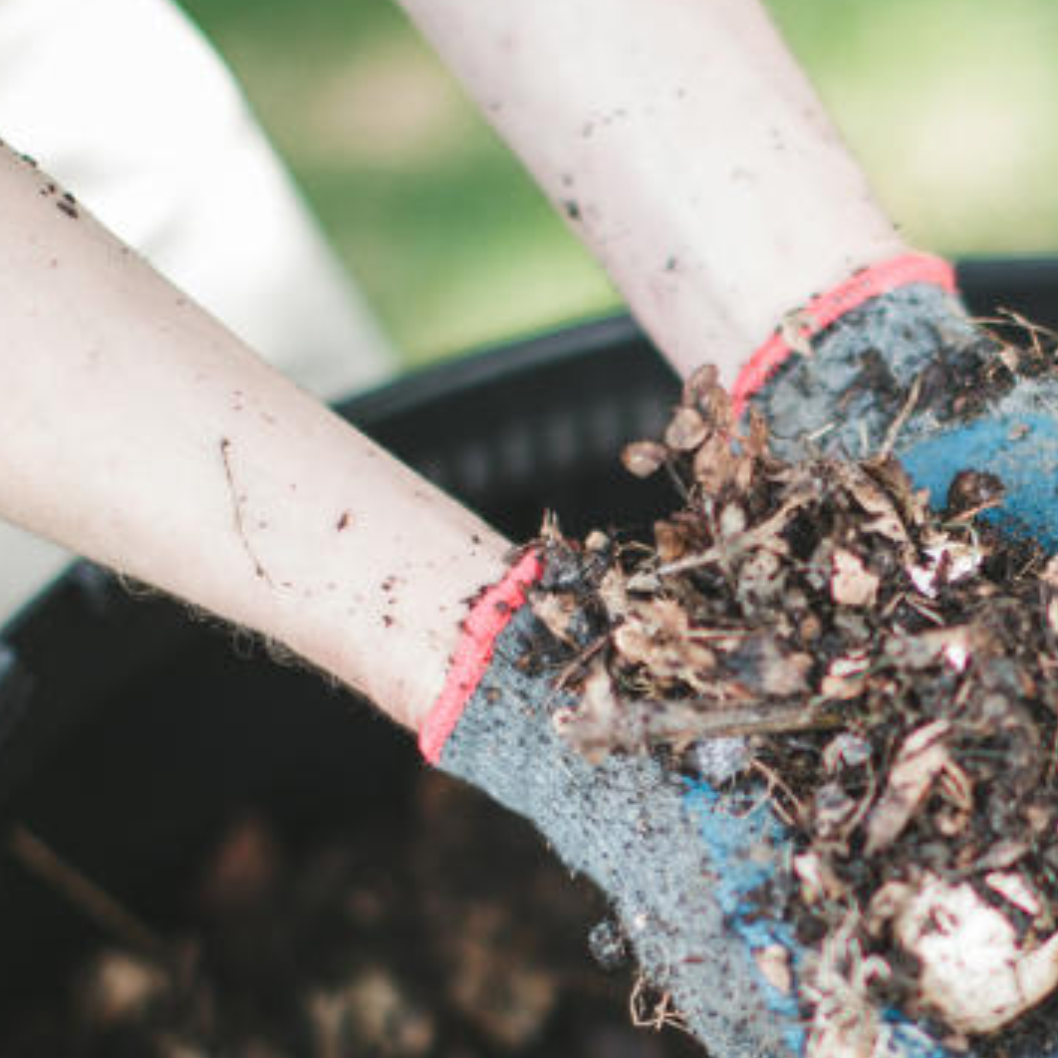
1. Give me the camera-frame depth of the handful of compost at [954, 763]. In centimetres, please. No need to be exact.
The camera sees the handful of compost at [954, 763] at a depth of 77 centimetres.
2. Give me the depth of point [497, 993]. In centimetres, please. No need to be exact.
The camera sees point [497, 993] at a depth of 108 centimetres.
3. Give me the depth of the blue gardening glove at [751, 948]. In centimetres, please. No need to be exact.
The camera sees the blue gardening glove at [751, 948] at a depth of 77 centimetres.
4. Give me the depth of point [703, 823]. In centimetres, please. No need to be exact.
The camera sees point [703, 823] at a depth of 78 centimetres.
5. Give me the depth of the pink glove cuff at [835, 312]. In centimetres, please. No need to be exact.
The camera sees the pink glove cuff at [835, 312] at a depth of 87 centimetres.
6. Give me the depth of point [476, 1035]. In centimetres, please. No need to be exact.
The camera sees point [476, 1035] at a depth of 107 centimetres.
